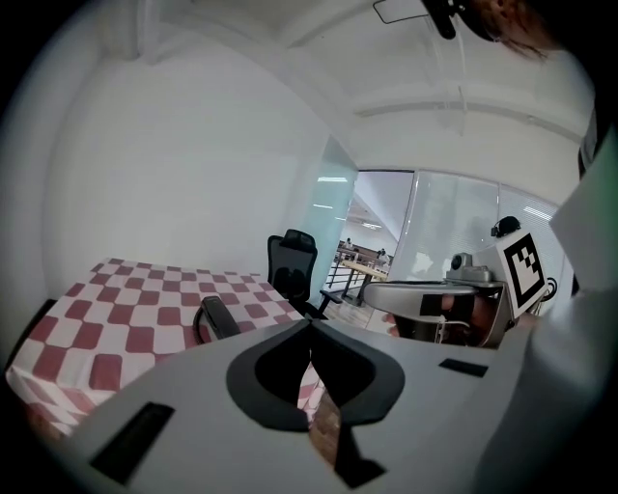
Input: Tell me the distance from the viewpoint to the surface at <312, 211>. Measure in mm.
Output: 1751
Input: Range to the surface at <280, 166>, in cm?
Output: 132.1
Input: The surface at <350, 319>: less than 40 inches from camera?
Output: no
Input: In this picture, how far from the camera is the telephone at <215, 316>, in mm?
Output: 309
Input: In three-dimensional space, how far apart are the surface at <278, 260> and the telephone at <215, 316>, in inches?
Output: 38.2
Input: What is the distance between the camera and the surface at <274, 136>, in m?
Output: 1.170
